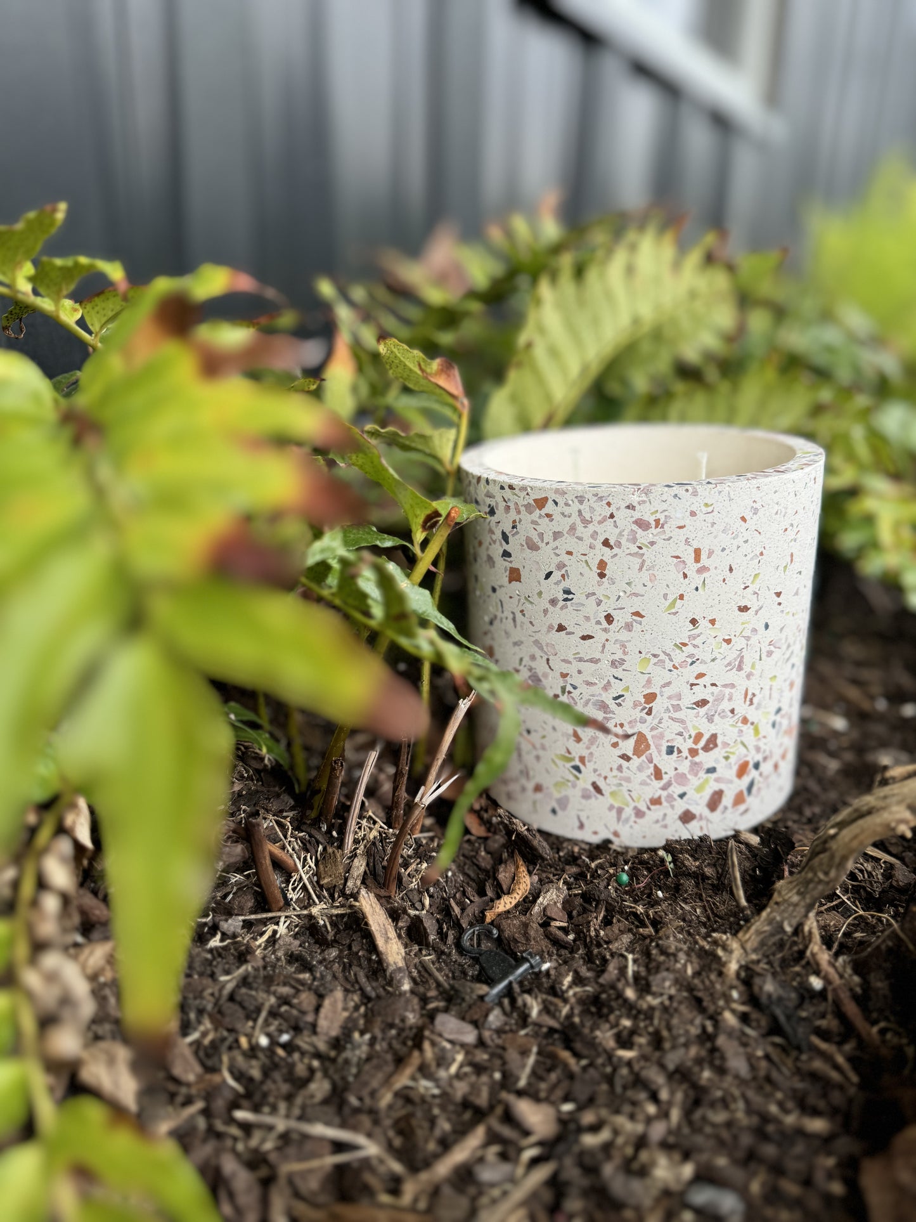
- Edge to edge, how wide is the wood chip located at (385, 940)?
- about 6 mm
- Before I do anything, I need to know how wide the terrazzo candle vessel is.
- about 86 mm
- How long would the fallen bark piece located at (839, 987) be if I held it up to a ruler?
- about 36 mm
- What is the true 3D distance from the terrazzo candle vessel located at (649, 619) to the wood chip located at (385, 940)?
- about 102 mm
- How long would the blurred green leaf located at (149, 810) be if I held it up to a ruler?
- about 63 mm
